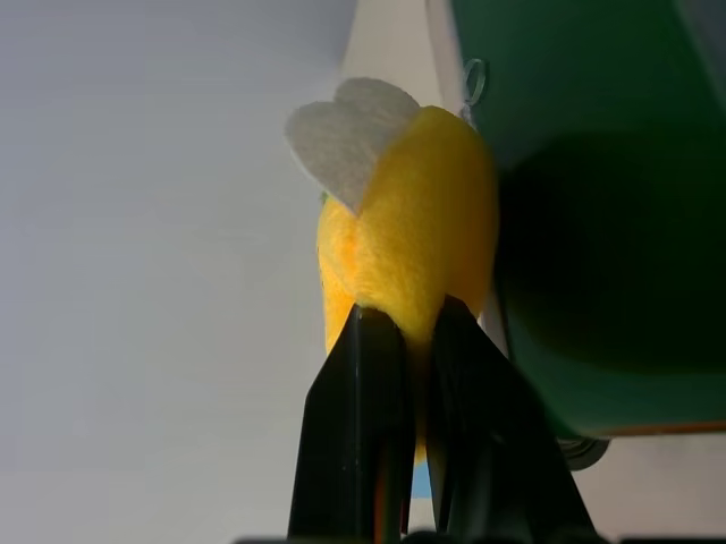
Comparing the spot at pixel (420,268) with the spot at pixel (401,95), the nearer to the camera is the spot at pixel (420,268).
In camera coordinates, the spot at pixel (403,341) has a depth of 0.072 metres.
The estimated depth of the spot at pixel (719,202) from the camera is 0.083 metres.
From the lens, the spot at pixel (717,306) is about 0.084 metres away.
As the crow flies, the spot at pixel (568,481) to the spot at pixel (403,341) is 0.030 metres.
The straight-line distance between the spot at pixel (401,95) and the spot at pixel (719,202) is 0.067 metres.
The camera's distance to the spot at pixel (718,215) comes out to 0.084 metres.
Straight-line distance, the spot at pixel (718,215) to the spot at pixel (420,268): 0.060 metres.
